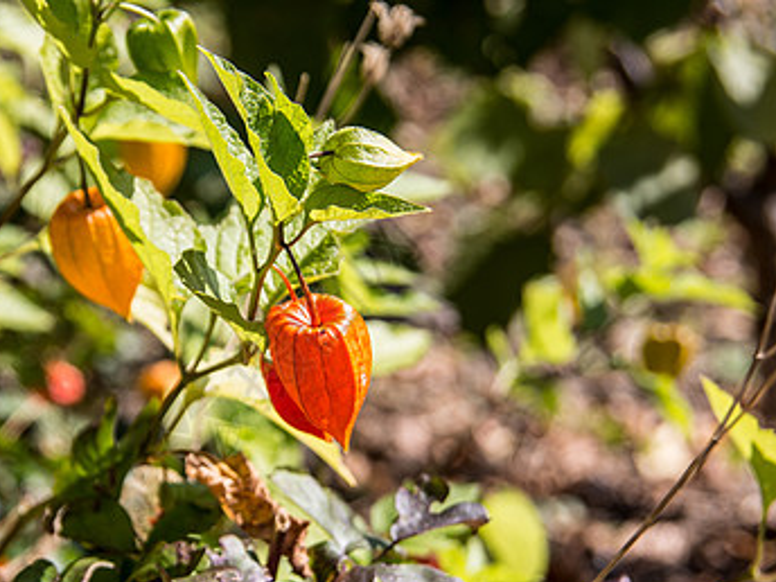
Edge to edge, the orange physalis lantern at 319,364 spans 3 centimeters.
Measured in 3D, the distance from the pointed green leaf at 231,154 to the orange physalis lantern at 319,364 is 7 centimeters.
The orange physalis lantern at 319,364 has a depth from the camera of 47 centimeters.
